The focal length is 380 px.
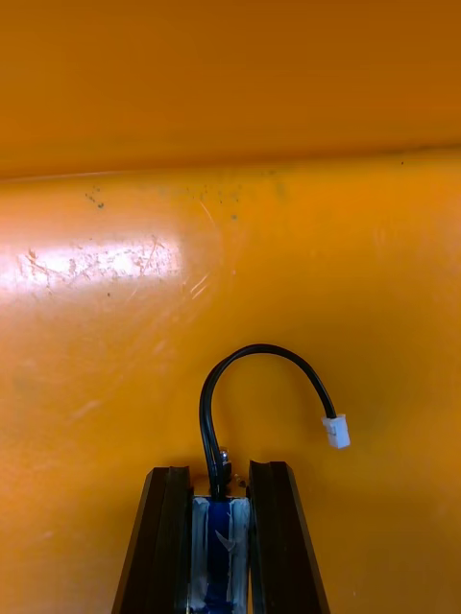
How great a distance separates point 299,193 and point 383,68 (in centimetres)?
4.0

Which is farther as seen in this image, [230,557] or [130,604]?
[230,557]

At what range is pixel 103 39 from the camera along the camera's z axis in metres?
0.06

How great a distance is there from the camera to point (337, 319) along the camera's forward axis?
0.353 ft

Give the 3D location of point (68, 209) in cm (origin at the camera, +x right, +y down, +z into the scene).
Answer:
(-4.4, -2.5, 10.8)

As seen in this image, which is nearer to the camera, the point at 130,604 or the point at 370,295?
the point at 130,604

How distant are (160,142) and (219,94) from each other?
23 mm

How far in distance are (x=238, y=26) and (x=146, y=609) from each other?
9.8cm

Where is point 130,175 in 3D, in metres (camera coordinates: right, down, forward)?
(-0.026, -0.035, 0.109)

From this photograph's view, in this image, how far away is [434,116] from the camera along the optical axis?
0.09 metres

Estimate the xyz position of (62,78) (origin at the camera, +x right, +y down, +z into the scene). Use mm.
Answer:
(-29, -41, 69)

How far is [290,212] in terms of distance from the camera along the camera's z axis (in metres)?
0.11

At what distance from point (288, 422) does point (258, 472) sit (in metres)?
0.02

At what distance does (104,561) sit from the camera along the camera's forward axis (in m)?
0.10

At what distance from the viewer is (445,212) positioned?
4.35 inches

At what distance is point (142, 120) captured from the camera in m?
0.09

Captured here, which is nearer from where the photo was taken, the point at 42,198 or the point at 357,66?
the point at 357,66

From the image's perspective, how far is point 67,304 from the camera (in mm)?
106

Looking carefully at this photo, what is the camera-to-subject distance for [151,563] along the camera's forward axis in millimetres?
71
